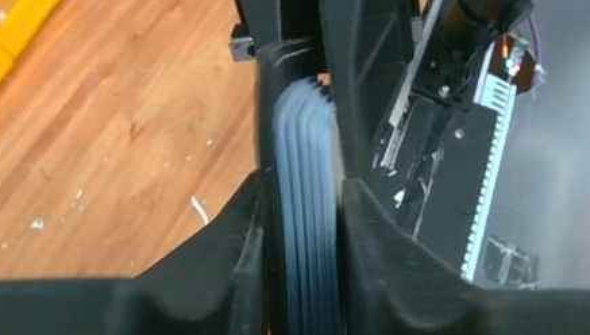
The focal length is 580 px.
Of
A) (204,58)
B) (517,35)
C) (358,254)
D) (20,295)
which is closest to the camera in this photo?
(20,295)

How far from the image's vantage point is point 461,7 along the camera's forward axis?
0.616 m

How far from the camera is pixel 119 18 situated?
1.973ft

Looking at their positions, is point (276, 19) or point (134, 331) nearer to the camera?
point (134, 331)

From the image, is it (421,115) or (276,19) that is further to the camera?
(421,115)

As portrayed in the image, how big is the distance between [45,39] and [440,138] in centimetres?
41.7

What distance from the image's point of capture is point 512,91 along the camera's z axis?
674 millimetres

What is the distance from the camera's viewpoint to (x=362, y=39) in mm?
188

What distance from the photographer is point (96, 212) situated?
1.691 ft

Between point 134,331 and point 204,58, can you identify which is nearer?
point 134,331

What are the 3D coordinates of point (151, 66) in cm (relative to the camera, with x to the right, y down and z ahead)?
(-14.4, -10.2, 58.6)

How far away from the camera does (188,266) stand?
0.089m

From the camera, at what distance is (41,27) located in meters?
0.578

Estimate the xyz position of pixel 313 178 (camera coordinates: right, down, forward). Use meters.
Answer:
(0.004, 0.002, 0.115)

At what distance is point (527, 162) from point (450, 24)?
0.573ft

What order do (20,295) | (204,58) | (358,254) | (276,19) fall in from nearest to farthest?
(20,295) → (358,254) → (276,19) → (204,58)

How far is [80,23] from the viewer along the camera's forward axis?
0.589 metres

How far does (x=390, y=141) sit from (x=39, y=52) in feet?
1.187

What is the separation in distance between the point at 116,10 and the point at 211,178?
214 millimetres

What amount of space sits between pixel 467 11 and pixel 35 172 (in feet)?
1.486

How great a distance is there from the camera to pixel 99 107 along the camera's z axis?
556 millimetres

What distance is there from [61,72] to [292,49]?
1.477 ft

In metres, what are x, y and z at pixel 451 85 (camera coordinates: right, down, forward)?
(0.176, -0.092, 0.643)
